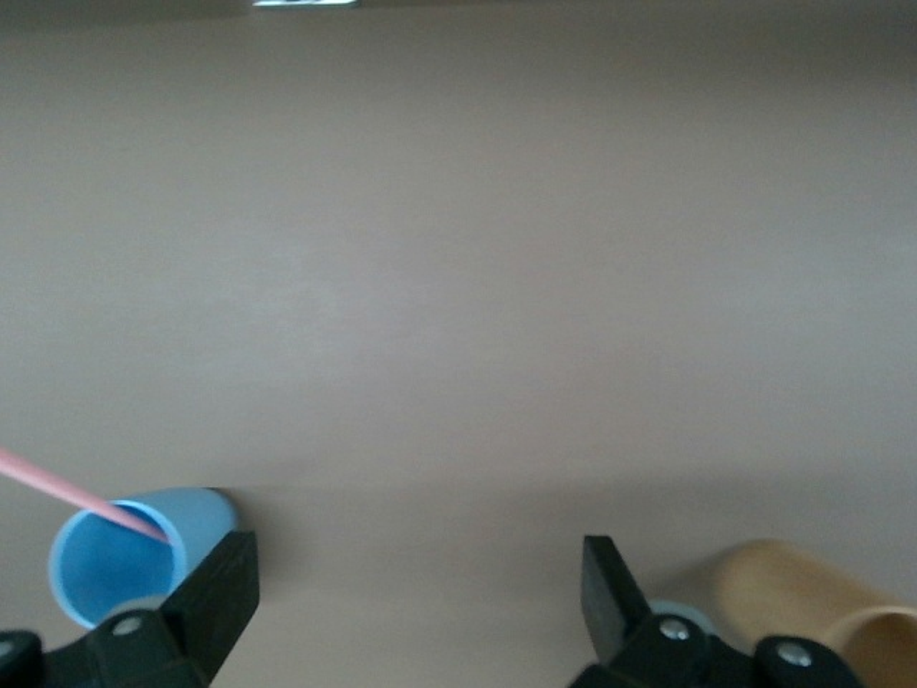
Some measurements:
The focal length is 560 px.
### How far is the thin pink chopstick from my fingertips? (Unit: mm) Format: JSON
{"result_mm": 235}

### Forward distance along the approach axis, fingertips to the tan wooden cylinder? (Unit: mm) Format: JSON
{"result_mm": 184}

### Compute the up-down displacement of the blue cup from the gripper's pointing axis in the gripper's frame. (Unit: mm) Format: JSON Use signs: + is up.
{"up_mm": -99}

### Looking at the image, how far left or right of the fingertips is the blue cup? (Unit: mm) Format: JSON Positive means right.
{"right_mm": -214}

